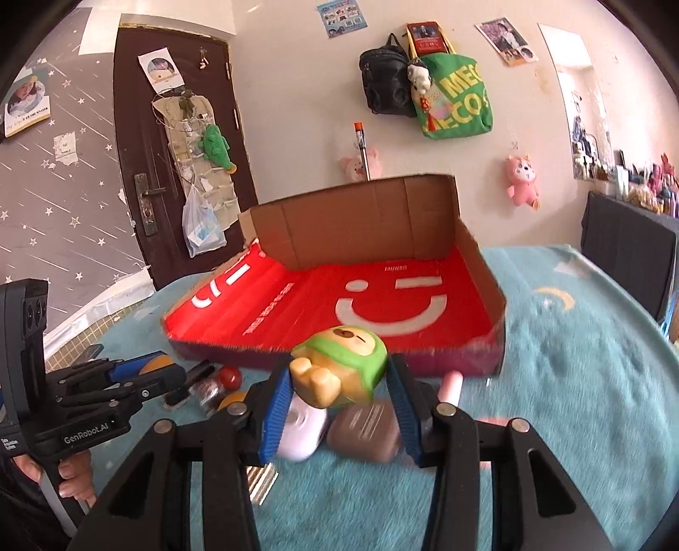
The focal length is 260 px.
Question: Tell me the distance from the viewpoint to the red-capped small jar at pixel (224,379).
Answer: 217 millimeters.

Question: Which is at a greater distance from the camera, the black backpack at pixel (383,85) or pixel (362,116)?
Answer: Pixel (362,116).

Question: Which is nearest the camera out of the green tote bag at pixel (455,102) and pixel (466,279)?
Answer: Pixel (466,279).

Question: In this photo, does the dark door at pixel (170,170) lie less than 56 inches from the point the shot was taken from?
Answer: Yes.

